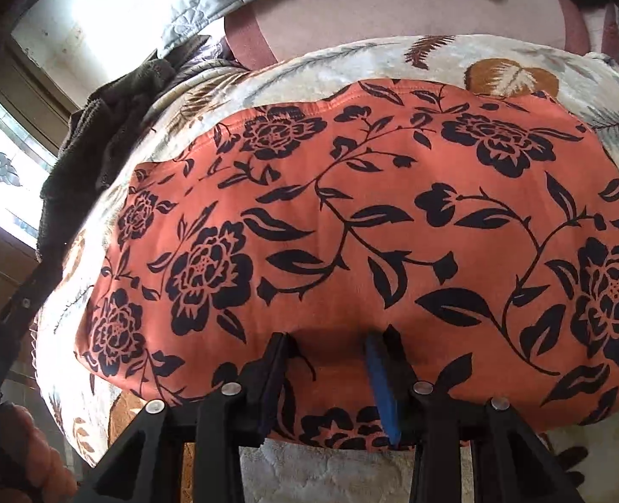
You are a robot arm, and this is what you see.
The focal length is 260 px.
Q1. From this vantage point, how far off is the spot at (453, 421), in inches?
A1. The spot at (453, 421) sits about 2.0 inches away.

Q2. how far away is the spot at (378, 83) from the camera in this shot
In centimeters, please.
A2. I'd estimate 18.4 centimeters.

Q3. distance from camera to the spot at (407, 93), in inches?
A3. Around 7.0 inches.

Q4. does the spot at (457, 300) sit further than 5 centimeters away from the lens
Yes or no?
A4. Yes

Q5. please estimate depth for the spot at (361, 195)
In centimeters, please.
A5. The camera is 13.8 centimeters from the spot at (361, 195).

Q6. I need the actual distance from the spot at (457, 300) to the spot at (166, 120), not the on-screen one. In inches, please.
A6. It's about 21.5 inches.

